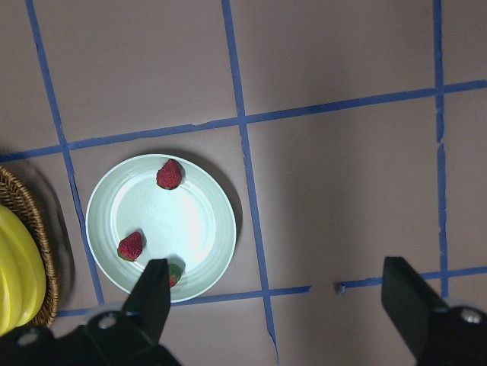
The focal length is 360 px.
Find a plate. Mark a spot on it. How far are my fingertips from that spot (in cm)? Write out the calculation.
Where the fingertips would meet: pixel (275, 268), depth ≈ 15.9 cm
Plate: pixel (185, 223), depth ≈ 47.2 cm
Forward = object depth − fingertip depth = 47.2 − 15.9 = 31.3 cm
Right of the fingertips ≈ -9.7 cm
Down from the fingertips ≈ 1.6 cm
Distance = √(forward² + right² + down²) = √(31.3² + (-9.7)² + 1.6²) = 32.8 cm
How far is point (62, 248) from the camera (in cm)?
49.9
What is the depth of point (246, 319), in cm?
50.4
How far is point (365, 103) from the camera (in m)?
0.432
